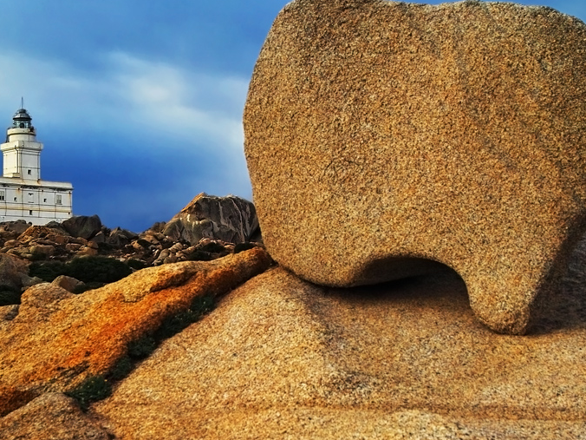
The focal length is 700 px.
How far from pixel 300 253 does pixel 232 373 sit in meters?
2.77

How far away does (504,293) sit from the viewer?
10014 millimetres

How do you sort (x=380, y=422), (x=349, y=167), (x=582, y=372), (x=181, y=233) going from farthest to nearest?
(x=181, y=233) > (x=349, y=167) > (x=582, y=372) > (x=380, y=422)

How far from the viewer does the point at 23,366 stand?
34.9 ft

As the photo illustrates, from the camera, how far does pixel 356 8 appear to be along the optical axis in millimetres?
11169

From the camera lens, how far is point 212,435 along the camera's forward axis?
798cm

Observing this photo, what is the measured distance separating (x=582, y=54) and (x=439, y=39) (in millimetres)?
2031

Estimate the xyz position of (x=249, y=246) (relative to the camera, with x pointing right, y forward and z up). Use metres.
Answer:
(-1.21, 19.37, -0.74)

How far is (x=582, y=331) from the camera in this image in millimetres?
10134

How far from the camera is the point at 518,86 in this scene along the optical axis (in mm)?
9848

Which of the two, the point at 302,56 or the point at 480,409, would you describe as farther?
the point at 302,56

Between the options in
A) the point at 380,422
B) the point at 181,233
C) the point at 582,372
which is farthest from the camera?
the point at 181,233

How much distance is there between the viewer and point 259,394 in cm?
901

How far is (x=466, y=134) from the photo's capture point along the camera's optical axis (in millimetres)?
10121

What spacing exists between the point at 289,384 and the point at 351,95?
4600mm

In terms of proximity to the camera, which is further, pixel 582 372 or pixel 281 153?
pixel 281 153

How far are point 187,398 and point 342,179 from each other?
412cm

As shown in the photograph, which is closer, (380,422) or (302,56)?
(380,422)

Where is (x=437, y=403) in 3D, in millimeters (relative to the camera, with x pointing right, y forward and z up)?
(1766, 8575, -2238)

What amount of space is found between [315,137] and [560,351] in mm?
4847

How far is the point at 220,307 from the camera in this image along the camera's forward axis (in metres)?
11.8

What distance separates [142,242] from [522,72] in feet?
79.9

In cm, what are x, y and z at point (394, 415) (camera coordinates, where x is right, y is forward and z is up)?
(111, 761, -212)
